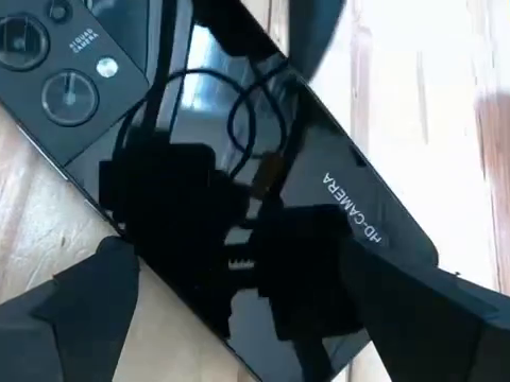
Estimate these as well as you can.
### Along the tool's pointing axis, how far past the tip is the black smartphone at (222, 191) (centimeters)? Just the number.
0.8

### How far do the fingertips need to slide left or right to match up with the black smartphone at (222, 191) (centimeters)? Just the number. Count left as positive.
+0.7

